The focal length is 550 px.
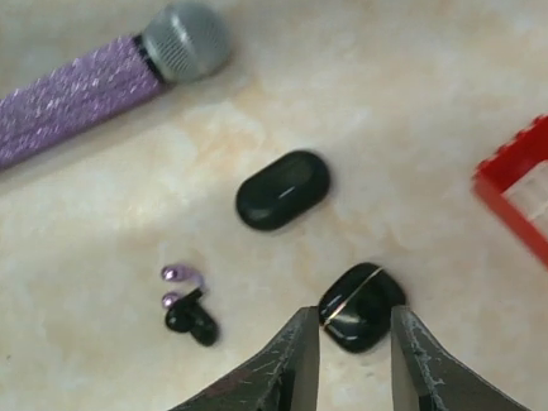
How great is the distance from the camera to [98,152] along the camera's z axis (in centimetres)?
41.8

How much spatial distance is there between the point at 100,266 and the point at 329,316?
0.531 feet

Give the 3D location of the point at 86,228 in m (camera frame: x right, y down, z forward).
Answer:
(-0.125, 0.016, 0.399)

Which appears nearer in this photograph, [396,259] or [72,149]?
[396,259]

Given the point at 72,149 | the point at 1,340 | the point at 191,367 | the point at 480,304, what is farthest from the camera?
the point at 72,149

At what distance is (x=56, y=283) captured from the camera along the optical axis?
389mm

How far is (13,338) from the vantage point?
15.01 inches

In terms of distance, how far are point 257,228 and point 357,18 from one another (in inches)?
7.14

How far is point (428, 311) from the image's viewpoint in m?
0.33

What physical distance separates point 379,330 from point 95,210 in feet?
0.70

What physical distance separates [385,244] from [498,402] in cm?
27.9

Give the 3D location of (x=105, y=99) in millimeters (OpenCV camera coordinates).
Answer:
(-110, -70, 395)

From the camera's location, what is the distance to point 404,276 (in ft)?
1.13

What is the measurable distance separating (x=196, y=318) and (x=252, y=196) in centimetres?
8.4

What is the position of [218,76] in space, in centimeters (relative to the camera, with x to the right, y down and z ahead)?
(-3.9, -9.4, 42.1)

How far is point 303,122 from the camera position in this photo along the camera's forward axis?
0.40m

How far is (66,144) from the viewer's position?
1.392 feet

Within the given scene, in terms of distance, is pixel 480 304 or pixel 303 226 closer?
pixel 480 304

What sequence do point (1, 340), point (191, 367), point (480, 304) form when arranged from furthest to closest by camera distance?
point (1, 340) → point (191, 367) → point (480, 304)

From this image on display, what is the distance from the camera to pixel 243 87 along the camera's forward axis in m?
0.41

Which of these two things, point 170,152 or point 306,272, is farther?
point 170,152

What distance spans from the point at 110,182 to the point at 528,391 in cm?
31.1

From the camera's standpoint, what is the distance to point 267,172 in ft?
1.19
